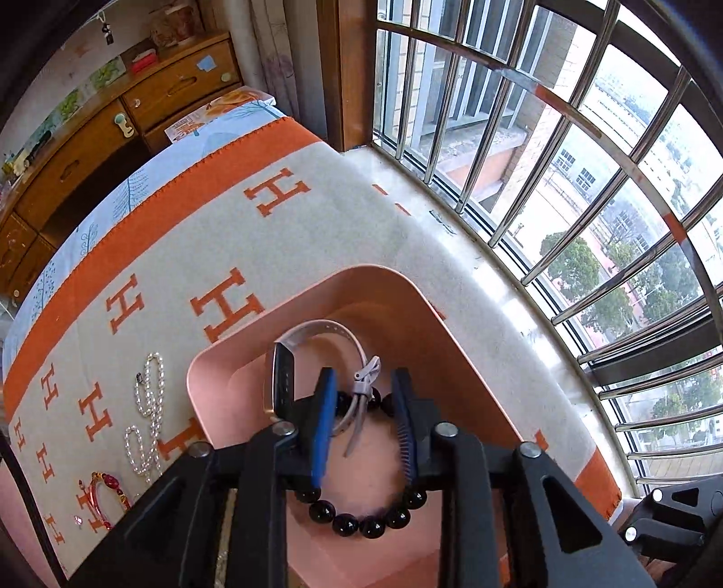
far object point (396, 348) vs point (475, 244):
point (475, 244)
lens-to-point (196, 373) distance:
13 cm
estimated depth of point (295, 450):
7 cm
